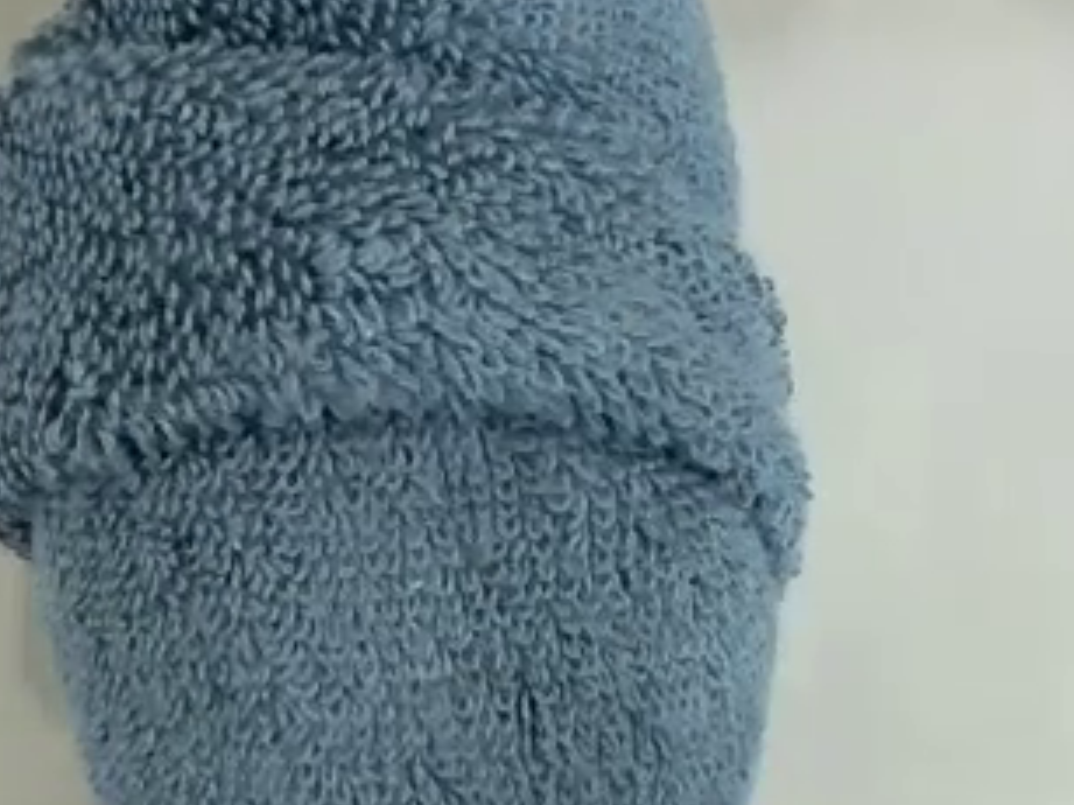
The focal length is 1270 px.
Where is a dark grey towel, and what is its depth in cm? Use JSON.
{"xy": [379, 446], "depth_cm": 8.4}
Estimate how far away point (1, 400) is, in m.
0.089
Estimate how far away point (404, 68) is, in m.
0.087
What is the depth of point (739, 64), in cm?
19.8
